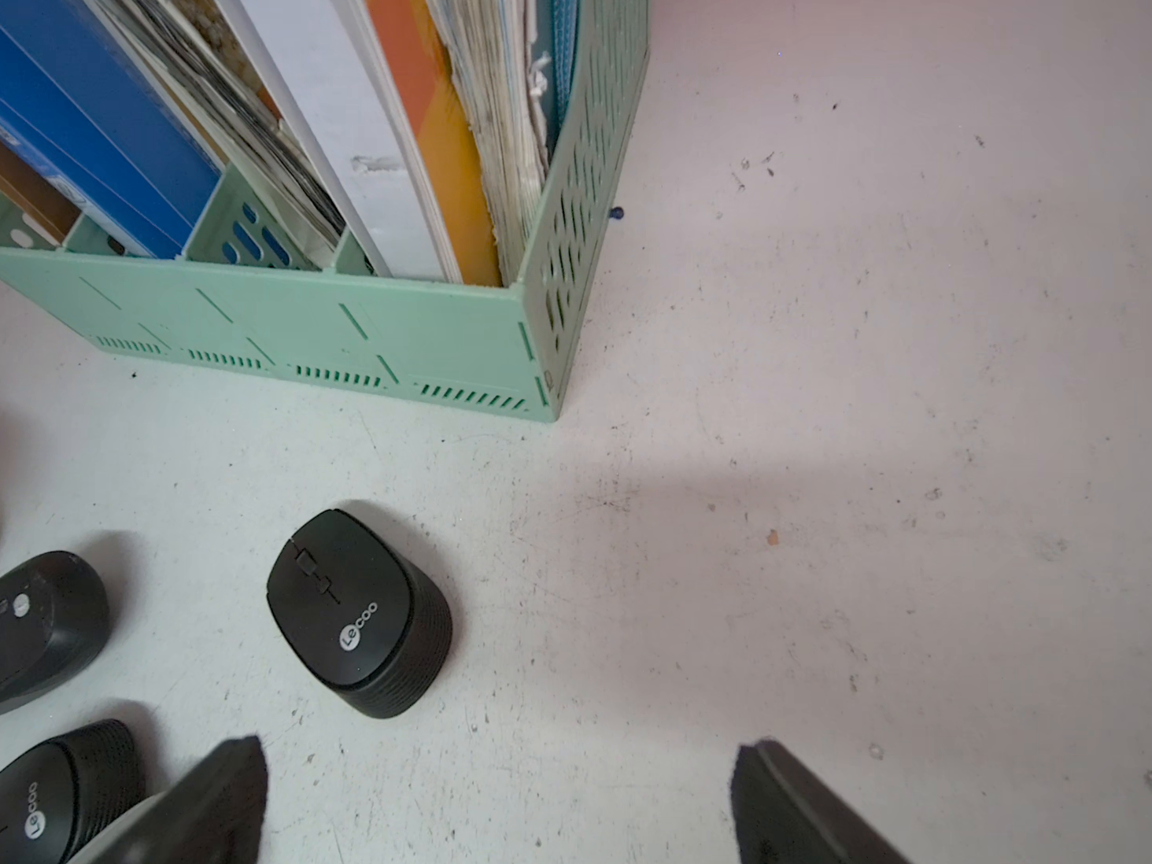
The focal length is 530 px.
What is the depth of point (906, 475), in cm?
21.9
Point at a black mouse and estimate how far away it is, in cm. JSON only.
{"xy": [358, 607], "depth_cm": 22.1}
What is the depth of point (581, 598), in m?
0.23
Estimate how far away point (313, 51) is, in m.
0.16
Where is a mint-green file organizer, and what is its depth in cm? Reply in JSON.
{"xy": [458, 345], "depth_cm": 22.5}
